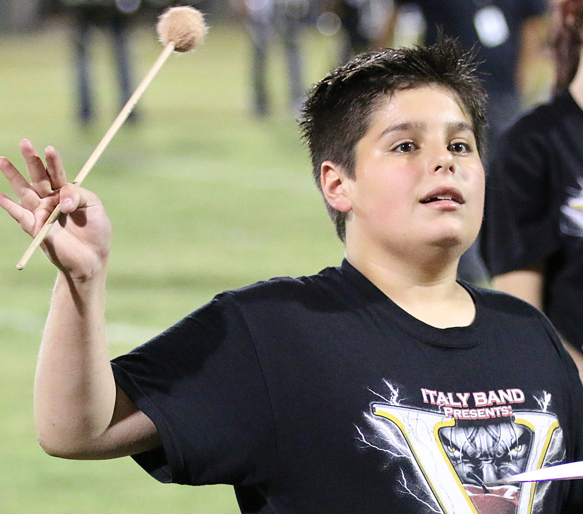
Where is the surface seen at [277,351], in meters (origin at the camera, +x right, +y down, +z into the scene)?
(-0.02, 0.14, 3.29)

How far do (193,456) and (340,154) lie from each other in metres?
0.84

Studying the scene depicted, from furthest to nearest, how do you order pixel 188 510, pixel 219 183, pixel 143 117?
pixel 143 117 → pixel 219 183 → pixel 188 510

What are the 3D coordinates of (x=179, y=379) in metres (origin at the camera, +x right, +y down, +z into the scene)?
(-0.16, 0.18, 3.16)

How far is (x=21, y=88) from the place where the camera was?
28024mm

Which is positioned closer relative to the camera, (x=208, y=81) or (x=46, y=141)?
(x=46, y=141)

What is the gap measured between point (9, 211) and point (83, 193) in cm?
11

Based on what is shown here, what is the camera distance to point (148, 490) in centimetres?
691

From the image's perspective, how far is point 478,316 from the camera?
366 centimetres

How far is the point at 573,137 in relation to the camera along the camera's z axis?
488cm

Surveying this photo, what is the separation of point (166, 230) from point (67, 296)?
37.9 ft

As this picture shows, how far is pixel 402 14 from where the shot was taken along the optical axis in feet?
42.2

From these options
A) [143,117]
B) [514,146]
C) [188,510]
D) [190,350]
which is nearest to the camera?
[190,350]

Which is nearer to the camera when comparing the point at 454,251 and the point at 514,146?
the point at 454,251

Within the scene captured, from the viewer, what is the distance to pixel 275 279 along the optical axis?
139 inches

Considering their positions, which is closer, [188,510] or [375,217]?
[375,217]

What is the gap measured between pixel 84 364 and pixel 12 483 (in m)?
4.17

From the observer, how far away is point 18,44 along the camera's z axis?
39.3 meters

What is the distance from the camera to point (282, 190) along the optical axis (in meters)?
16.8

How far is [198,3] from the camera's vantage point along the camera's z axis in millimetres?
22260

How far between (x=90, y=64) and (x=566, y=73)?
52.7ft

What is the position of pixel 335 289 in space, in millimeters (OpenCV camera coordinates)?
(73, 54, 3576)

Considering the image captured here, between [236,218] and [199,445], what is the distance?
39.3 ft
